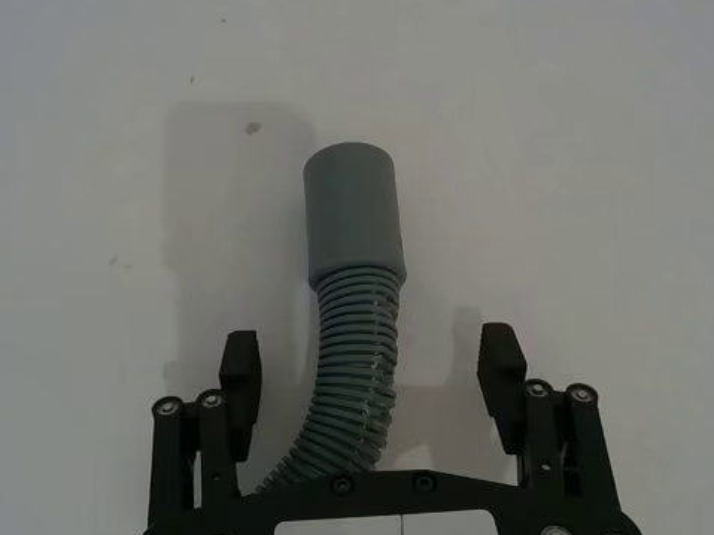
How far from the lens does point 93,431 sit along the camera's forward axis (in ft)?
0.474

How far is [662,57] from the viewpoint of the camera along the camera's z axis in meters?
0.207

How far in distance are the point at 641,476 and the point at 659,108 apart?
0.399ft

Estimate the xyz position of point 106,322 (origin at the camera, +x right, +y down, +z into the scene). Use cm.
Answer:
(-6.7, 1.5, 15.4)

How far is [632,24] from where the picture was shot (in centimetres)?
21.1

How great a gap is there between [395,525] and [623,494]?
0.074 metres

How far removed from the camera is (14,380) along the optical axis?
0.147m

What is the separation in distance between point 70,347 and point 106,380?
0.013 metres

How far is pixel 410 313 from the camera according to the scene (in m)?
0.161

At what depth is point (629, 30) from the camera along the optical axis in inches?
8.26

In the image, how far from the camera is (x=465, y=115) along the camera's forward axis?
18.9 centimetres

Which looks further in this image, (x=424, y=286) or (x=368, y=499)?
(x=424, y=286)

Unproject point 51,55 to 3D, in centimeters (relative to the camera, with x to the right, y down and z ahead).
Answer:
(-9.6, -6.6, 18.3)

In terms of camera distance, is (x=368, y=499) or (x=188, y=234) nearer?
(x=368, y=499)

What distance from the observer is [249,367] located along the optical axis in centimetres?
15.2

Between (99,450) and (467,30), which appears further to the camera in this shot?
(467,30)

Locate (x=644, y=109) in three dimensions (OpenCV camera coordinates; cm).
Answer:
(9.6, -5.3, 19.8)

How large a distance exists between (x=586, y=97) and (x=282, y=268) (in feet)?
0.386

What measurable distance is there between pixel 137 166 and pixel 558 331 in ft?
0.425

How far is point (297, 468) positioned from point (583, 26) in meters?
0.177

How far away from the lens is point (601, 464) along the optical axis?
13.2 centimetres
